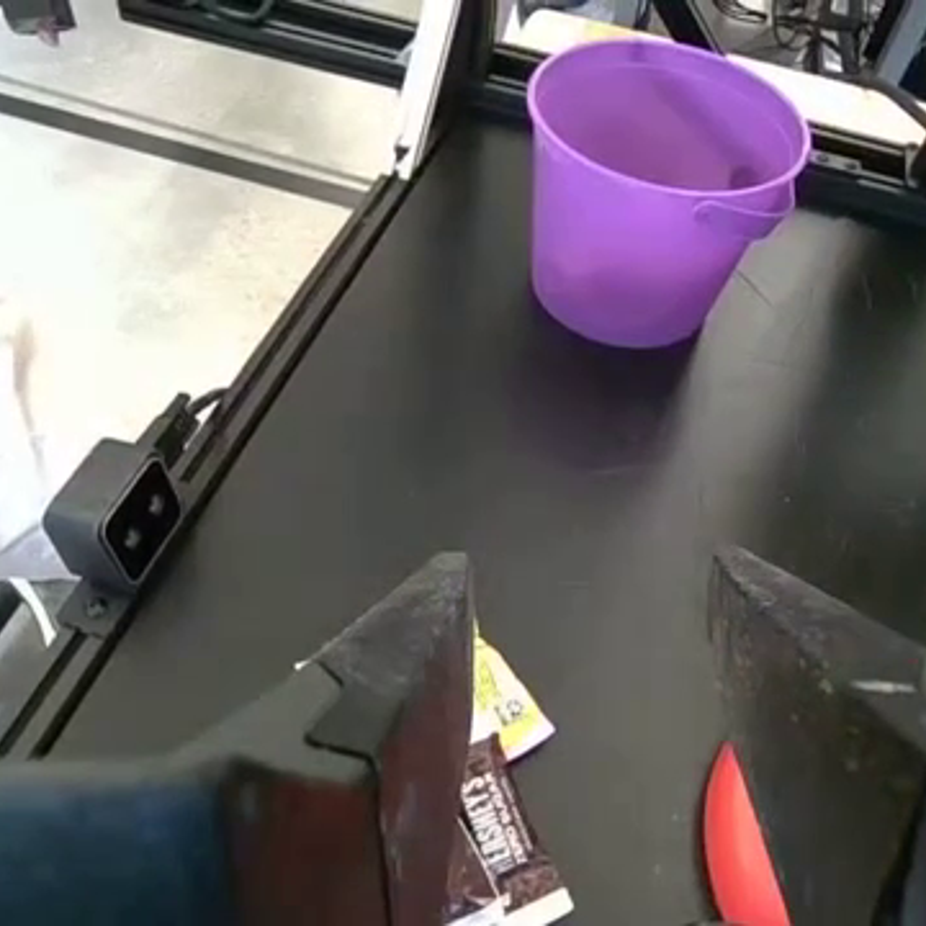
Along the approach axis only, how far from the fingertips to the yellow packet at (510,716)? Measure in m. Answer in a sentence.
Only counting the approach direction, the yellow packet at (510,716) is forward of the fingertip plane by 0.177 m.
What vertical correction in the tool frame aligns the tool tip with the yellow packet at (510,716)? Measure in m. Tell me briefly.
Shift 0.155 m down.
